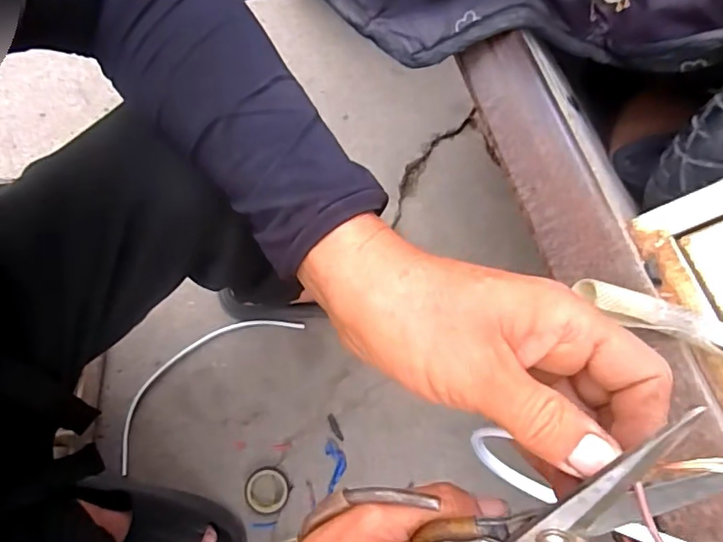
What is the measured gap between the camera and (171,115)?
0.863ft

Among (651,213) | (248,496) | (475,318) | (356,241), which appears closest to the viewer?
(475,318)

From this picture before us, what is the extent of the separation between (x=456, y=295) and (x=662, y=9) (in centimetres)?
40.9

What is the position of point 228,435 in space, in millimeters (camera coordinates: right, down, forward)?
(-188, 232, 739)

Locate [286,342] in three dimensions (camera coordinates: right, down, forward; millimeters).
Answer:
(-112, 106, 783)

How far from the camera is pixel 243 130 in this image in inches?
9.87

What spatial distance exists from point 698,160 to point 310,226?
1.122 ft

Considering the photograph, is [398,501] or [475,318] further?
[398,501]

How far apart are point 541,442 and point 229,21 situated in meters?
0.237

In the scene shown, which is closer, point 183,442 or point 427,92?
point 183,442

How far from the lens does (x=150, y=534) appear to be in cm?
62.9

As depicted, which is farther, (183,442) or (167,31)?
(183,442)

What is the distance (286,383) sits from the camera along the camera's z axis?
2.527ft

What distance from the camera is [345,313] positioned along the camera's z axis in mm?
222

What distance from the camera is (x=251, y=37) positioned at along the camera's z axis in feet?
0.860

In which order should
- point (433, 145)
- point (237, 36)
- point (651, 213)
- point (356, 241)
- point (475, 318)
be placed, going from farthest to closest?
point (433, 145)
point (651, 213)
point (237, 36)
point (356, 241)
point (475, 318)

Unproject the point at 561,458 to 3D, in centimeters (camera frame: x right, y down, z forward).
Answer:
(7.3, 6.9, 20.2)

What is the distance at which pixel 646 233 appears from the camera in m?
0.360

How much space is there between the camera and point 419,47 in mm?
398

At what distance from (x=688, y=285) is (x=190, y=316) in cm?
63.1

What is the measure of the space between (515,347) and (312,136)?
13.1 centimetres

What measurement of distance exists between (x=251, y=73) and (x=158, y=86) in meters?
0.047

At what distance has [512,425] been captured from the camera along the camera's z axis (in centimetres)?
19.9
